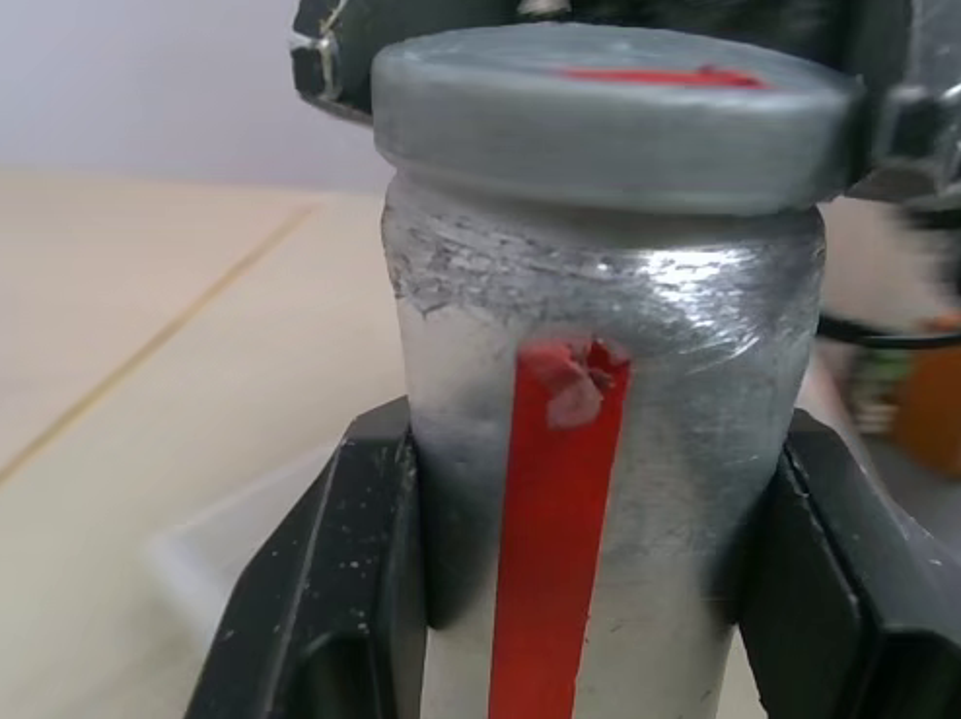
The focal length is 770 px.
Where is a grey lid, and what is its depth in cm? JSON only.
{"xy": [660, 121], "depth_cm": 5.6}
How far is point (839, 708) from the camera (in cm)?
6.4
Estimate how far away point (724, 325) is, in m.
0.06
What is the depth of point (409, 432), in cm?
8.2
